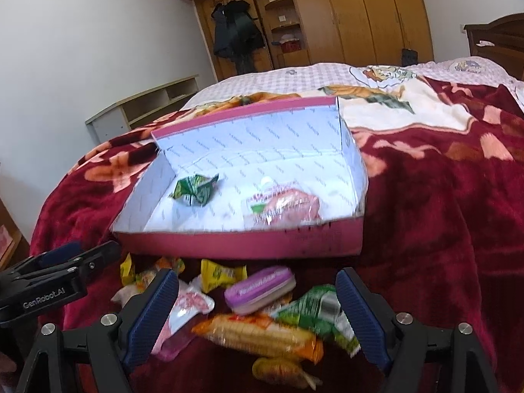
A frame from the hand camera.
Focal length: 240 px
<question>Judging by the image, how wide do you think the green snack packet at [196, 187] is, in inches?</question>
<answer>It's about 1.9 in across.</answer>
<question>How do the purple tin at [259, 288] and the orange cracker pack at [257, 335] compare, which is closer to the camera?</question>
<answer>Pretty sure it's the orange cracker pack.</answer>
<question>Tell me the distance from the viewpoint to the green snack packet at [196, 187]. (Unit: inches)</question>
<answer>The green snack packet at [196, 187] sits about 11.2 in away.</answer>
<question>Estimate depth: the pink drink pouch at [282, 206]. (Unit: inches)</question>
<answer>8.3 in.</answer>
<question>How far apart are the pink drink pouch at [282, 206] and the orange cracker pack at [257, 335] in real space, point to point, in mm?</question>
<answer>approx 112 mm</answer>
